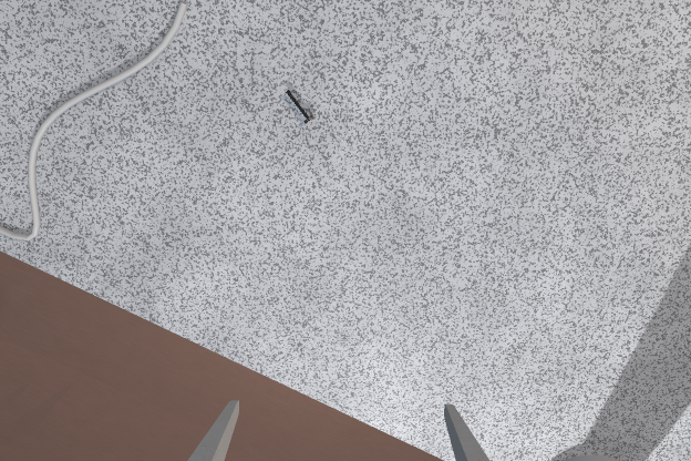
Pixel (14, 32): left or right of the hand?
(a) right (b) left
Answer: (b)
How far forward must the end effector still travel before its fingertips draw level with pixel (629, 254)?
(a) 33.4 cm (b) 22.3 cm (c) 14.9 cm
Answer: (c)
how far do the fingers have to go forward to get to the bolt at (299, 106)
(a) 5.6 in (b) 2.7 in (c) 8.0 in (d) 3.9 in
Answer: (a)
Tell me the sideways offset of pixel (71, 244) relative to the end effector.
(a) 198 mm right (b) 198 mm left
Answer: (b)
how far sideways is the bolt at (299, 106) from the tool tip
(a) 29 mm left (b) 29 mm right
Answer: (a)
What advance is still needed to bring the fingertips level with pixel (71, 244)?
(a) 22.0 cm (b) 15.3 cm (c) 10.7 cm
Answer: (b)
